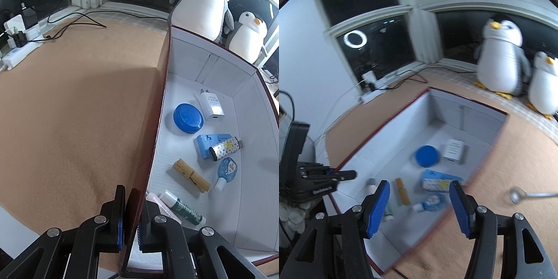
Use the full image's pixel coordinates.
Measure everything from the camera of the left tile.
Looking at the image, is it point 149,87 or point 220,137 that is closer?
point 220,137

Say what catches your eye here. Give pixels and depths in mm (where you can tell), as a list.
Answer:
- white cap (169, 198): 160 mm
- pink bottle (154, 199)
- blue lid (188, 115): 223 mm

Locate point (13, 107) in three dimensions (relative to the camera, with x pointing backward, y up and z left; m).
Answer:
(-0.198, 0.062, 0.219)

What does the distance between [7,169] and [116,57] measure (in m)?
0.285

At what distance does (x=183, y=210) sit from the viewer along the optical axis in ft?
0.523

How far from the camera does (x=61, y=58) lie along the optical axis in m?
0.263

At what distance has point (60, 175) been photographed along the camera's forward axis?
0.170m

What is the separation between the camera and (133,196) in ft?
0.310

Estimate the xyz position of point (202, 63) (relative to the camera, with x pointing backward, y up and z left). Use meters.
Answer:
(-0.251, 0.146, -0.122)

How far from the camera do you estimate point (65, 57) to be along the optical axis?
266 millimetres

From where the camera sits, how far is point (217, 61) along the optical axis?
234 millimetres

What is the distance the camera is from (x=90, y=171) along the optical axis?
180 millimetres

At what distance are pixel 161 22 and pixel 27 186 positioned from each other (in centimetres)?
61.1

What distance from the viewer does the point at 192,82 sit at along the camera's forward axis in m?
0.287

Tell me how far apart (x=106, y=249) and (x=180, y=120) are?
0.193 meters

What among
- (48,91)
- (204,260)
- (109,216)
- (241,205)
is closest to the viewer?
(204,260)

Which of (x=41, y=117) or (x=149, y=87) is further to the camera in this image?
(x=149, y=87)

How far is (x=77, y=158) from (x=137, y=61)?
8.91 inches
